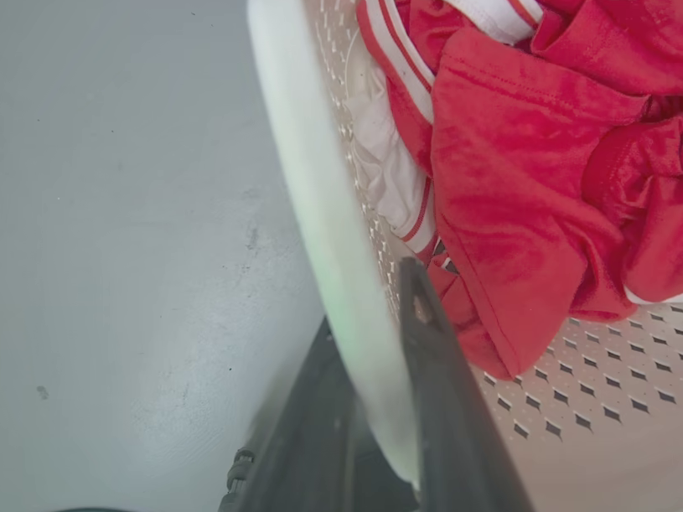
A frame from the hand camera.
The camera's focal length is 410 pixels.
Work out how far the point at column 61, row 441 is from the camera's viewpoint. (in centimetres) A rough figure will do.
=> 44
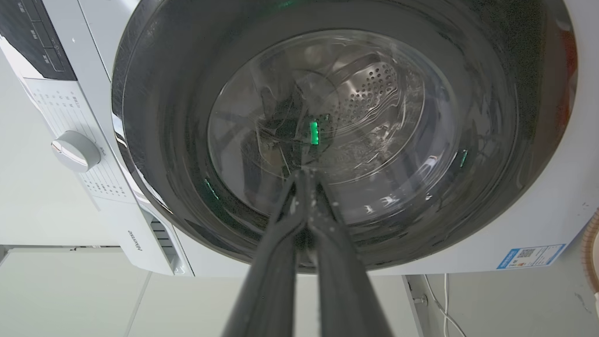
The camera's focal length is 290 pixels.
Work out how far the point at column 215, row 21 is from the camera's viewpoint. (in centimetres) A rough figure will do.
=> 24
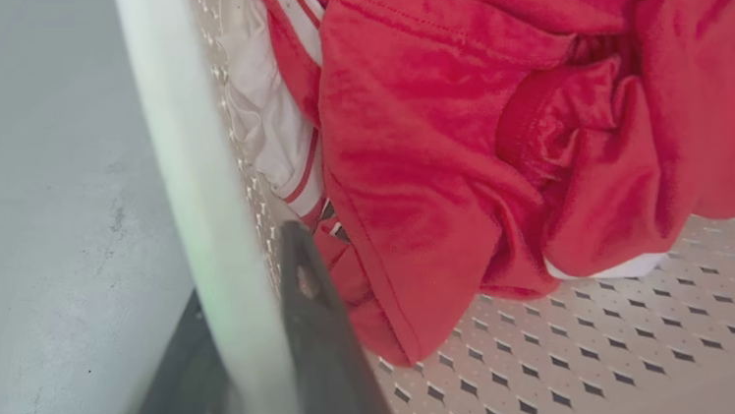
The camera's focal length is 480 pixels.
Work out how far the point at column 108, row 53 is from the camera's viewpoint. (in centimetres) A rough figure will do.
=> 35
